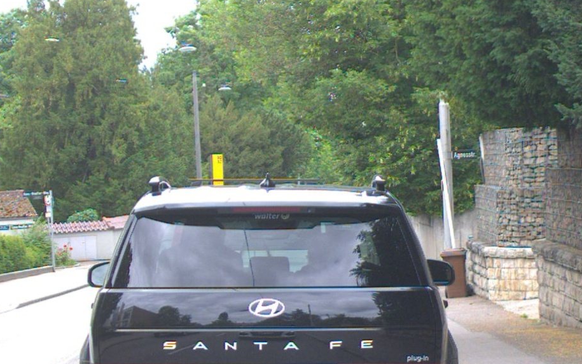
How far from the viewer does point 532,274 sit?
36923mm

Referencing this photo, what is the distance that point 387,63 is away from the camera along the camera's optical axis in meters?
53.8

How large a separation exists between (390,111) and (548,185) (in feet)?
64.4

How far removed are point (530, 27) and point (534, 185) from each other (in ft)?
52.1

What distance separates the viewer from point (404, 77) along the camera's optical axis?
5212 cm

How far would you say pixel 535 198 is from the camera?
37.1m

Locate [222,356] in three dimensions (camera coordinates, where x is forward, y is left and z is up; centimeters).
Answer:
(976, 31, -78)

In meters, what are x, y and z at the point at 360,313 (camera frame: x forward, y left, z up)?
(9.85, -0.32, -0.59)

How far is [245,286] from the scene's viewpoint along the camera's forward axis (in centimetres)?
1182

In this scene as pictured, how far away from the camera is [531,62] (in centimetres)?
2187

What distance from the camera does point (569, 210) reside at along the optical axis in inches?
1188

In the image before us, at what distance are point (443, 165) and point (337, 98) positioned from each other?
2.91 m

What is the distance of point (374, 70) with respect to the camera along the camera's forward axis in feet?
181

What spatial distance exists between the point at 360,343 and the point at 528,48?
12.2m

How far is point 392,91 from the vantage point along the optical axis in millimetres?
50865

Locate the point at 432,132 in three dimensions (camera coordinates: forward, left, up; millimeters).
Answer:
(50646, -3278, 1134)

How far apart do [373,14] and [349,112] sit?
3464mm
